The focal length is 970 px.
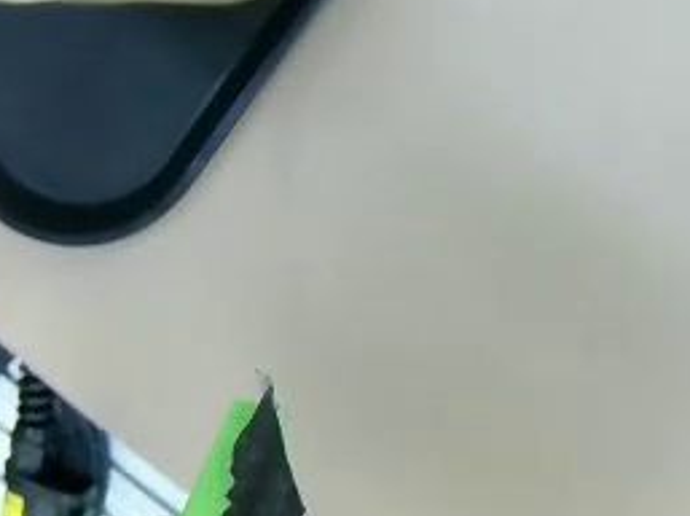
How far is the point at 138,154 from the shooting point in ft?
1.16

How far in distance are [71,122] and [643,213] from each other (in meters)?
0.21

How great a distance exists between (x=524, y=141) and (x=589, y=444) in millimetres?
117

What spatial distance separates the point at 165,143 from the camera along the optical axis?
0.35 m

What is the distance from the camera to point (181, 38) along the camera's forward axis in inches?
13.58

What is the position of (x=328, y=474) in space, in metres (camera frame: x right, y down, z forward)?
(-0.008, 0.083, 0.370)

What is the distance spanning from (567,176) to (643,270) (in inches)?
1.75

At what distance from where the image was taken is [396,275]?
35.3 cm

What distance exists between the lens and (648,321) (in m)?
0.34

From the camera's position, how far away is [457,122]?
340mm

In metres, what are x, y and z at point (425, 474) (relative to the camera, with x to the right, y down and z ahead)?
(0.029, 0.082, 0.365)

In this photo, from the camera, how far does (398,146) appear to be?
345mm

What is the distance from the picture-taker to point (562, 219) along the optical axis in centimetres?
34.2

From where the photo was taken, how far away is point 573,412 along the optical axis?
354mm

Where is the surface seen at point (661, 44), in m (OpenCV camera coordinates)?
(0.111, -0.075, 0.326)
